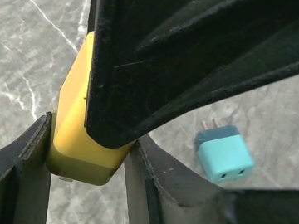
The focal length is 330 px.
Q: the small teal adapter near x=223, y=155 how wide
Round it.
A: 2 in
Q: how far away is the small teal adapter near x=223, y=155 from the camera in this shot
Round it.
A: 12 in
